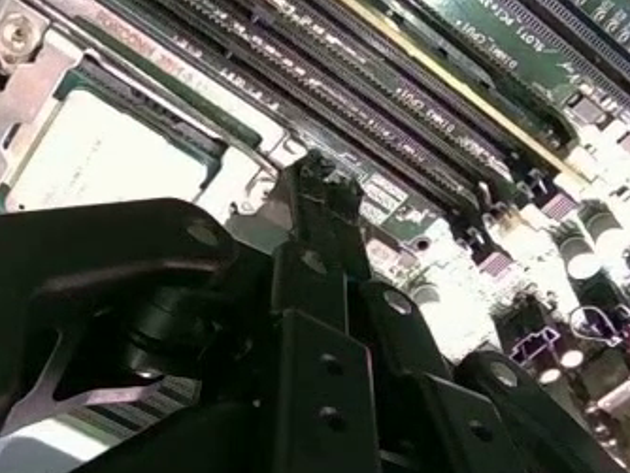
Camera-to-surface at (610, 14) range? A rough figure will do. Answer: approximately 17 cm
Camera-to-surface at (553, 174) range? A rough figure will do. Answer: approximately 18 cm
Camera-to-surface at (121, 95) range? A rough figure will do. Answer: approximately 17 cm
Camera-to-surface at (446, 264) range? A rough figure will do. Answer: approximately 21 cm
